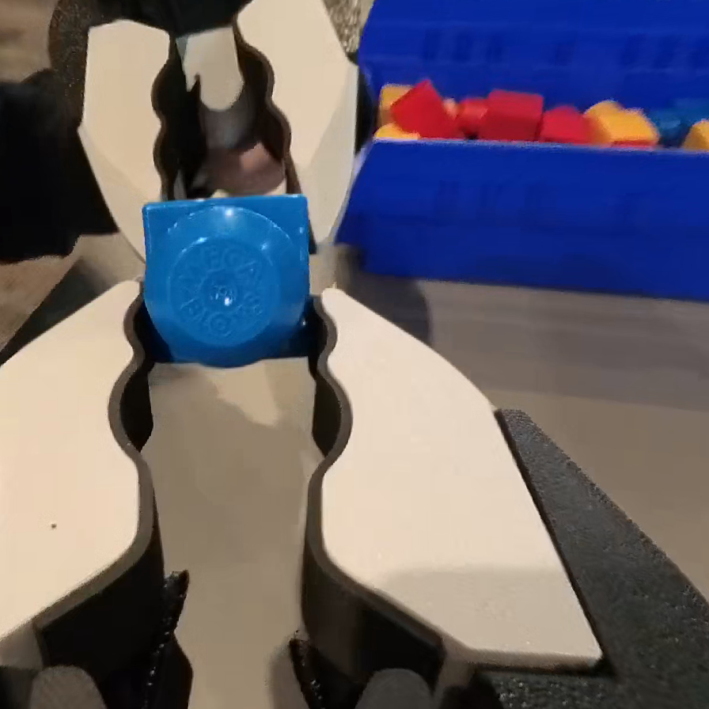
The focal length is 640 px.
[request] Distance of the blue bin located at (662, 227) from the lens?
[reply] Roughly 377 millimeters from the viewpoint.
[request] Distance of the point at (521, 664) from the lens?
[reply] Roughly 65 millimeters from the viewpoint.
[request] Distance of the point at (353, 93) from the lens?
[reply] Roughly 174 millimeters from the viewpoint.
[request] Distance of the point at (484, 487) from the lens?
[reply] Roughly 84 millimeters from the viewpoint.
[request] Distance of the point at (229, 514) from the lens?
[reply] Roughly 296 millimeters from the viewpoint.
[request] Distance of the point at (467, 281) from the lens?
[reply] Roughly 415 millimeters from the viewpoint.
